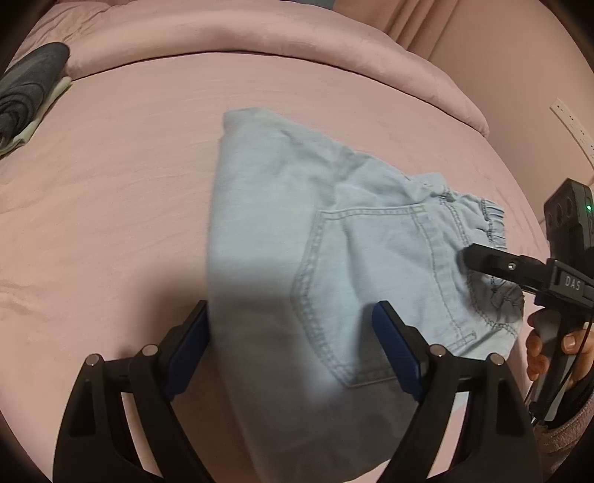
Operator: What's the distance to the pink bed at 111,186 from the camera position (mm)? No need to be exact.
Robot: I'd estimate 106 millimeters.
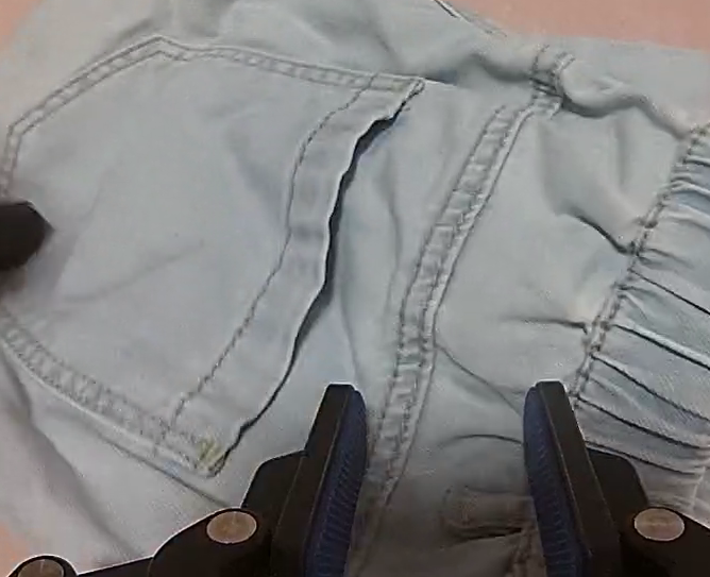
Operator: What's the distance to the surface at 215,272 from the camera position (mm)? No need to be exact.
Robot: I'd estimate 139 millimeters.
